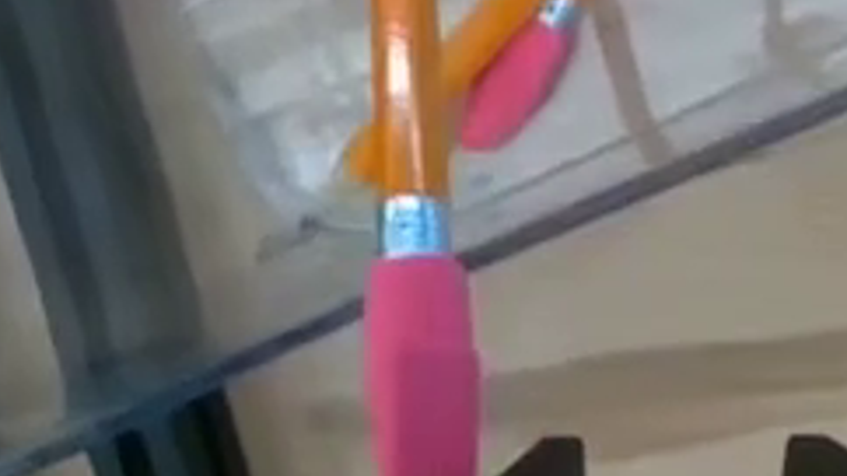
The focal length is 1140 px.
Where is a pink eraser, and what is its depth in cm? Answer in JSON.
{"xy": [516, 85], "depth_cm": 20.0}
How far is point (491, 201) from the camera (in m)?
0.210
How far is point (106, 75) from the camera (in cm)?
21.5
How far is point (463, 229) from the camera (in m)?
0.212
